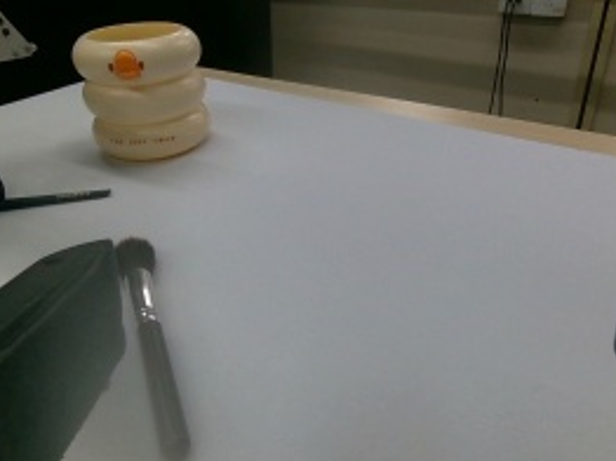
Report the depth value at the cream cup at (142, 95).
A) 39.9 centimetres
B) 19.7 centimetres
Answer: A
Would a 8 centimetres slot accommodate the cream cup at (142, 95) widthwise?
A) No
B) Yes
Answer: A
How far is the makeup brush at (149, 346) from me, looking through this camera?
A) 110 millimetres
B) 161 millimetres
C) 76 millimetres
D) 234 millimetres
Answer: D
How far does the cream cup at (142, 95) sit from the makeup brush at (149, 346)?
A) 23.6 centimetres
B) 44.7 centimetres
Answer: A
